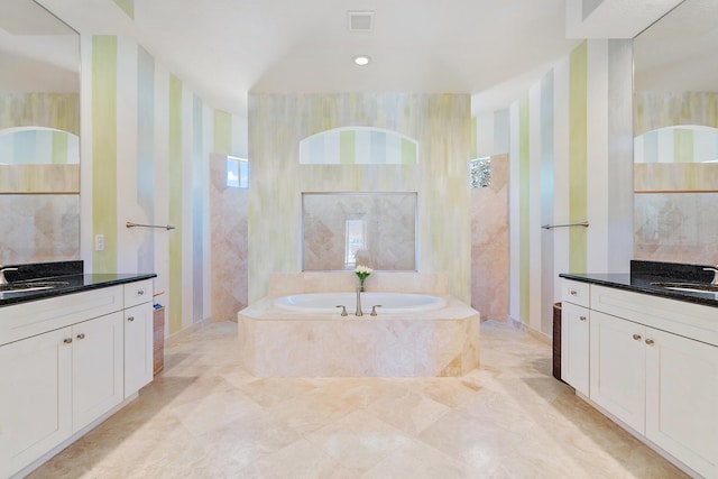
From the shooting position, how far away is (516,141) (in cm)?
387

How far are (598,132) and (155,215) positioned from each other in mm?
3930

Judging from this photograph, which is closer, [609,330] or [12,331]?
[12,331]

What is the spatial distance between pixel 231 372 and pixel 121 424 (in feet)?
2.64

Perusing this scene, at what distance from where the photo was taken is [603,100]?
2.60 m

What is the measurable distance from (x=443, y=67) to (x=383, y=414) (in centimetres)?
298

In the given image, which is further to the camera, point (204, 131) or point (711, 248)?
point (204, 131)

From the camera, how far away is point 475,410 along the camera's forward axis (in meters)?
2.05

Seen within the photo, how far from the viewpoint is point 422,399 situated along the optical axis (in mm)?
2182

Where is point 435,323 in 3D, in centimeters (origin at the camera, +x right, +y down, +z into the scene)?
(61, 66, 256)

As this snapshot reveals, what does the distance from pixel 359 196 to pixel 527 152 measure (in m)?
1.96

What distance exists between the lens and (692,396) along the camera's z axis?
4.42 feet

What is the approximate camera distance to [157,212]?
3.08 metres

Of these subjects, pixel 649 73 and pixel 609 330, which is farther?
pixel 649 73

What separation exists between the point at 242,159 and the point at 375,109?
2.02m

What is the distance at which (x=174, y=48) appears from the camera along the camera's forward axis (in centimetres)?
284

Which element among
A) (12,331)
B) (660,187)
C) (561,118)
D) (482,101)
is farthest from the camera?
(482,101)

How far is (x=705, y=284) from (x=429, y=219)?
218 centimetres

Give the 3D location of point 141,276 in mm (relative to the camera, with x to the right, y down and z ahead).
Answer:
(-1417, 242, 2117)

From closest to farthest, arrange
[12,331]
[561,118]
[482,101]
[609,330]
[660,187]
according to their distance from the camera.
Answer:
[12,331] < [609,330] < [660,187] < [561,118] < [482,101]

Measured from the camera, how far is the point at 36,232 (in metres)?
2.08

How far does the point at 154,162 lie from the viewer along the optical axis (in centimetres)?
302

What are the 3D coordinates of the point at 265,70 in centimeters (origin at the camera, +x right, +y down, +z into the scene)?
(-90, -163, 311)
